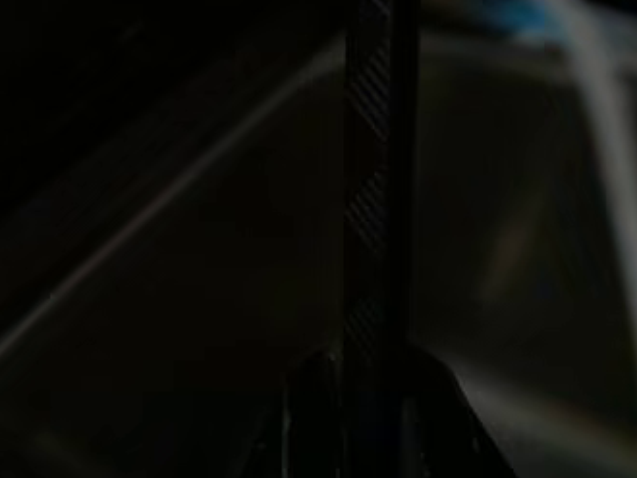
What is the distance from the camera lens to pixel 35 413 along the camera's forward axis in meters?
0.197

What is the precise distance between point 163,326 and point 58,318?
0.048 m

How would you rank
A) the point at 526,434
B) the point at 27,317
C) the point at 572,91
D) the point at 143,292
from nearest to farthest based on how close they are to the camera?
the point at 27,317 < the point at 143,292 < the point at 572,91 < the point at 526,434

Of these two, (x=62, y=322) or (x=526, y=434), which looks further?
(x=526, y=434)

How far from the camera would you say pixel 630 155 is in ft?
0.973

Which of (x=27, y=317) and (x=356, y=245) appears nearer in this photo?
(x=356, y=245)

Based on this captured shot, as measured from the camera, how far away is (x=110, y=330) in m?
0.218

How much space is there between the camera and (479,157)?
32.1 cm

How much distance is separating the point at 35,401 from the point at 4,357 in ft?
0.063

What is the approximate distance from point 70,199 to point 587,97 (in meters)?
0.199

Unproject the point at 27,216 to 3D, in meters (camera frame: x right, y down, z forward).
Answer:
(-0.072, -0.006, 0.191)

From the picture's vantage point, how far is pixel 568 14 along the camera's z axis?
30.3 cm

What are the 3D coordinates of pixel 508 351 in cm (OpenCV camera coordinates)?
(9.1, 5.4, 37.4)

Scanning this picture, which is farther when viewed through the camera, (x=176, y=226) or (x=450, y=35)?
(x=450, y=35)

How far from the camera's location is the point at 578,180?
31.4 cm

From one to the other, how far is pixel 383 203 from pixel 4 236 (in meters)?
0.136

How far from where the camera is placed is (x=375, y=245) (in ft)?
0.260

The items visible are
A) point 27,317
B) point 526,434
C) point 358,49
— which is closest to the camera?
point 358,49

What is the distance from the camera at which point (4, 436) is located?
0.188m

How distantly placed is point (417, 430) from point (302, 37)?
0.763 ft

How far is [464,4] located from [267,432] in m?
0.262

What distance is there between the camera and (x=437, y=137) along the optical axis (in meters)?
0.320

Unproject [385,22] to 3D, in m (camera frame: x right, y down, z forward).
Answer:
(0.006, -0.020, 0.071)
